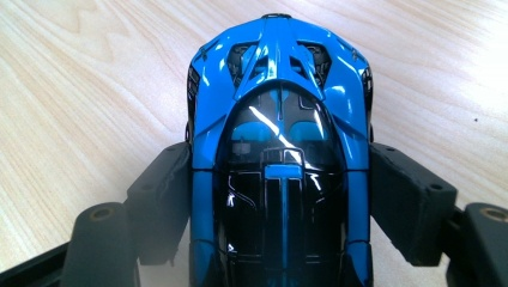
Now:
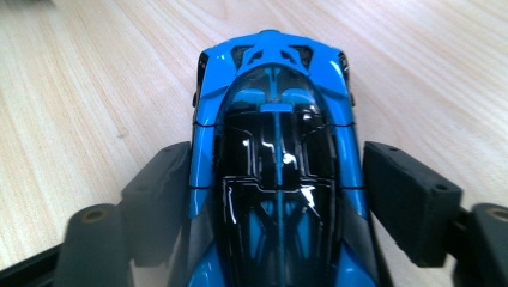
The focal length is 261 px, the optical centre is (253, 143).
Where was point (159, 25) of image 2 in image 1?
[17, 45]
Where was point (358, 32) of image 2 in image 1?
[193, 29]
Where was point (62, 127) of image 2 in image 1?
out of view
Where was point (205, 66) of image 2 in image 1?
moved
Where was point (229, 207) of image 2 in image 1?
moved
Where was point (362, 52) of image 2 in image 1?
[193, 46]
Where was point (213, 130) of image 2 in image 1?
moved
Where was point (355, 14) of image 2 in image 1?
[192, 13]
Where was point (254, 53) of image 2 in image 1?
moved
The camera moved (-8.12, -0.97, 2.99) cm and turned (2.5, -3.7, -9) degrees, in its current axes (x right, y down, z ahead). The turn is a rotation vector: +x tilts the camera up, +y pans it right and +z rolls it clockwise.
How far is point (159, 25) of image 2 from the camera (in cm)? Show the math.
In image 1: (17, 45)
Lens distortion: small
With the camera's turn undone = (17, 45) rotated by (-2.5, 3.7, 9) degrees = (65, 31)
Disparity in x = 65 − 159 = -94 px
Pixels from centre = 65 − 253 = -188 px
Depth = (focal length × move right − pixels from centre × move ahead) ÷ disparity = (261 × (-8.12) − (-188) × 2.99) ÷ (-94) = (-2119.32 − (-562.12)) ÷ (-94) = -1557.2 ÷ (-94) = 16.6 cm
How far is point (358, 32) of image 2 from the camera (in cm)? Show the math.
In image 1: (193, 29)
Lens distortion: small
With the camera's turn undone = (193, 29) rotated by (-2.5, 3.7, 9) degrees = (228, 37)
Disparity in x = 228 − 358 = -130 px
Pixels from centre = 228 − 253 = -25 px
Depth = (focal length × move right − pixels from centre × move ahead) ÷ disparity = (261 × (-8.12) − (-25) × 2.99) ÷ (-130) = (-2119.32 − (-74.75)) ÷ (-130) = -2044.57 ÷ (-130) = 15.7 cm
